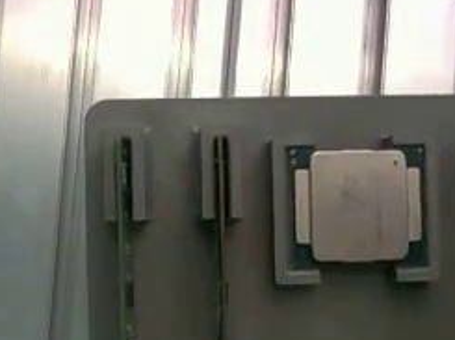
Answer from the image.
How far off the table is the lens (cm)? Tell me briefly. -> The camera is at 29.8 centimetres.
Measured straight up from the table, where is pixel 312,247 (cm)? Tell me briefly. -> Its height is 1.9 centimetres.
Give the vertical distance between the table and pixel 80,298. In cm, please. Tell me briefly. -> It's 0.0 centimetres up.
